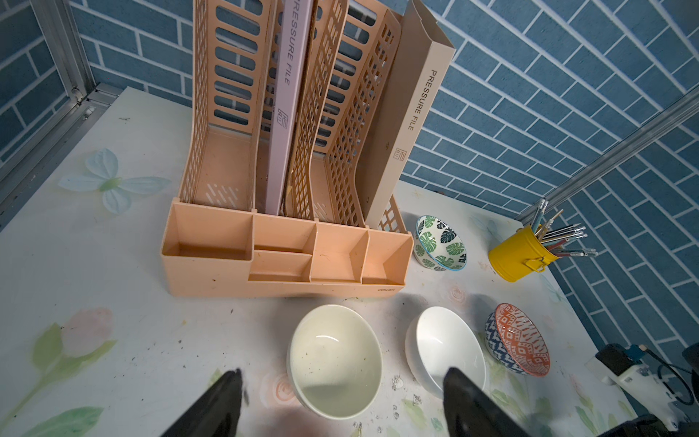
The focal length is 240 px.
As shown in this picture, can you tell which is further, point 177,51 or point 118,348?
point 177,51

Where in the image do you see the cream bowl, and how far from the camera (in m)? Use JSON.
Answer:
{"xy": [335, 359], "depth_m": 0.326}

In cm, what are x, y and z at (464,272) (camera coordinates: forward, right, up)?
(55.1, 27.3, -9.1)

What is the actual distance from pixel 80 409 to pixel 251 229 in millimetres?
209

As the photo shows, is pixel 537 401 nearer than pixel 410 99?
No

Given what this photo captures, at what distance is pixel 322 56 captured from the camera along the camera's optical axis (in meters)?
0.37

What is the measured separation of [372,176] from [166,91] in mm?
442

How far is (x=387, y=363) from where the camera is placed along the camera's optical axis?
356 millimetres

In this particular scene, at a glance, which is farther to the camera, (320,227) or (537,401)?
(537,401)

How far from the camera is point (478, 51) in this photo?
1.515 ft

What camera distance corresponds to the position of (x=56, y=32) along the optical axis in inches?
14.96

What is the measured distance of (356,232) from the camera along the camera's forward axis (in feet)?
1.17

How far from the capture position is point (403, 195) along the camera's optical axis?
61.4 centimetres

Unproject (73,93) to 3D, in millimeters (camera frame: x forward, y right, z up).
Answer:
(418, -461, 219)

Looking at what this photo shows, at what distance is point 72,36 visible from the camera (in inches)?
15.69

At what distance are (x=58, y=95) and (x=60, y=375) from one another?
1.476 ft

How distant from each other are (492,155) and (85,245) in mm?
820

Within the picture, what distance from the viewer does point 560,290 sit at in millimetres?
694
